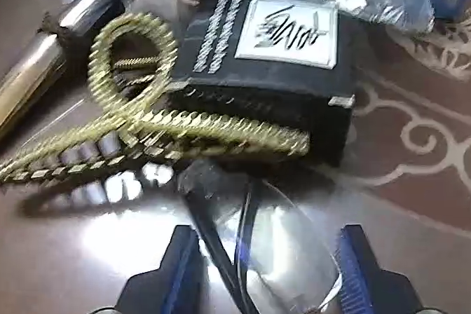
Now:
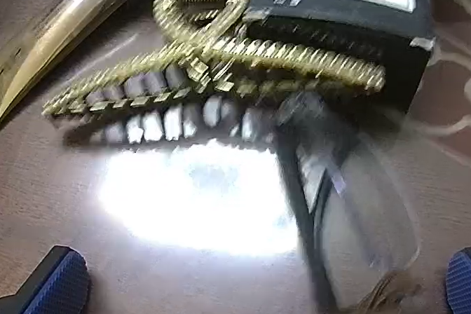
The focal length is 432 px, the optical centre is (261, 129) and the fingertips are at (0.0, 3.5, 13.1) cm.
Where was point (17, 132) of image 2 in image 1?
out of view
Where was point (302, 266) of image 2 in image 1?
out of view
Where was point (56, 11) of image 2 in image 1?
[3, 81]
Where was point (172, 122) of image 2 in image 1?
[112, 187]
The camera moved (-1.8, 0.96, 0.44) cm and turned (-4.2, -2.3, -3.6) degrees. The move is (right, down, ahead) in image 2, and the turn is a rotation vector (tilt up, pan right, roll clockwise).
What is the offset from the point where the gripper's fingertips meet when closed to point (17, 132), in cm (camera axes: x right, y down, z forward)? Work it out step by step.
Same point in image 1: out of view, so can't triangulate
Depth by eye ≈ 14.3 cm
Right of the camera ≈ -9.1 cm
Down from the camera ≈ 0.1 cm
From the fingertips = (right, down, depth) - fingertips = (-9.1, 0.1, 14.3) - (0.0, 3.5, 13.1) = (-9.1, -3.4, 1.2) cm
Would the fingertips close on that exact spot? no
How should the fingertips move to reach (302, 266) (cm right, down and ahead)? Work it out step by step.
Same point in image 1: out of view, so can't triangulate
Depth by eye ≈ 11.7 cm
Right of the camera = (x - centre x) · depth / focal length = (302 - 261) · 11.7 / 432 = 1.1 cm
Down from the camera = (y - centre y) · depth / focal length = (266 - 129) · 11.7 / 432 = 3.7 cm
From the fingertips = (right, down, depth) - fingertips = (1.1, 3.7, 11.7) - (0.0, 3.5, 13.1) = (1.1, 0.2, -1.4) cm
Would the fingertips close on that exact spot? yes
